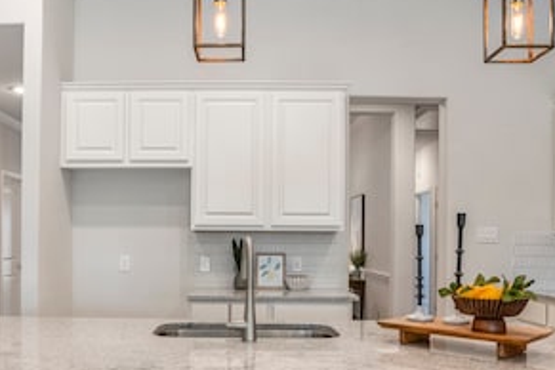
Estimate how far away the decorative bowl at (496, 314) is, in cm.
197.0
